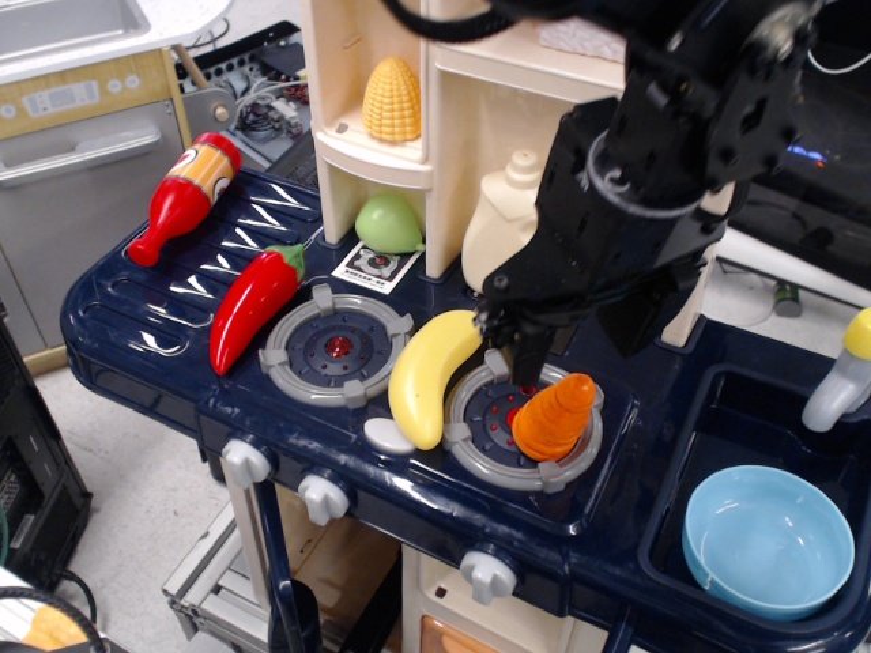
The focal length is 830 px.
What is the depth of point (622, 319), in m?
0.367
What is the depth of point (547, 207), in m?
0.313
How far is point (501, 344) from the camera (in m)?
0.349
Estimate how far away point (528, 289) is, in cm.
29.4
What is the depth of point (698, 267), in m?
0.327
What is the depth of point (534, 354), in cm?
31.7
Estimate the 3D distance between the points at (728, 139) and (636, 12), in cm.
6.3
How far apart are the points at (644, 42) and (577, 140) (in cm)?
9.1
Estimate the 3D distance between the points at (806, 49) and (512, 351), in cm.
14.6
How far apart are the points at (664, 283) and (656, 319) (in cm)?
1.9
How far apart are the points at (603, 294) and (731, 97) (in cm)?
11.8
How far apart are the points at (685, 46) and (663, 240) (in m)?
0.105
